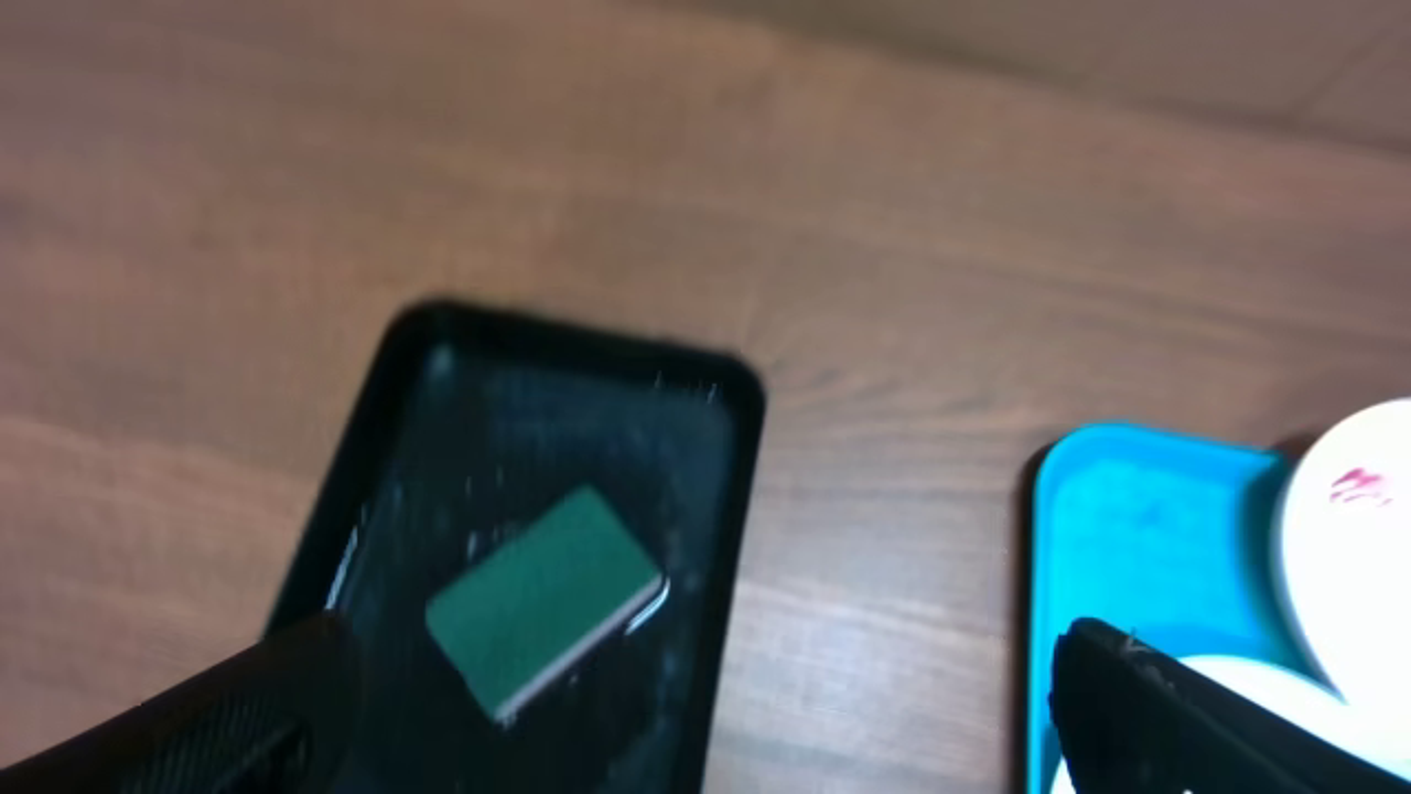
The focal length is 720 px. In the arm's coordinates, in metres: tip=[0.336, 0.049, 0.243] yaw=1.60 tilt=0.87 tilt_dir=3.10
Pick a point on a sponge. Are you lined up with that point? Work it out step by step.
Sponge: pixel (521, 616)
Where the gripper would land if it went straight down: (659, 694)
Gap right in the image ≈ -0.059 m
Gap up in the image ≈ 0.029 m
Image right, in the arm's axes = (cos(yaw), sin(yaw)) = (cos(1.60), sin(1.60)) = (-0.029, 1.000)
Image up, in the arm's axes = (-sin(yaw), cos(yaw)) = (-1.000, -0.029)
Move = gap right * image right + gap up * image up = -0.059 * (-0.029, 1.000) + 0.029 * (-1.000, -0.029) = (-0.027, -0.060) m
Goal = tip + move = (0.336, 0.049) + (-0.027, -0.060) = (0.309, -0.011) m
Length of the move = sqrt((-0.027)^2 + (-0.060)^2) = 0.066 m
Lined up (within 0.02 m)? 0.066 >= 0.02, so no
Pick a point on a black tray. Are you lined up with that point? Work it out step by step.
Black tray: pixel (516, 409)
Where the gripper would land if it went straight down: (659, 694)
Gap right in the image ≈ -0.077 m
Gap up in the image ≈ 0.133 m
Image right, in the arm's axes = (cos(yaw), sin(yaw)) = (cos(1.60), sin(1.60)) = (-0.029, 1.000)
Image up, in the arm's axes = (-sin(yaw), cos(yaw)) = (-1.000, -0.029)
Move = gap right * image right + gap up * image up = -0.077 * (-0.029, 1.000) + 0.133 * (-1.000, -0.029) = (-0.131, -0.081) m
Goal = tip + move = (0.336, 0.049) + (-0.131, -0.081) = (0.205, -0.032) m
Length of the move = sqrt((-0.131)^2 + (-0.081)^2) = 0.154 m
Lined up (within 0.02 m)? 0.154 >= 0.02, so no
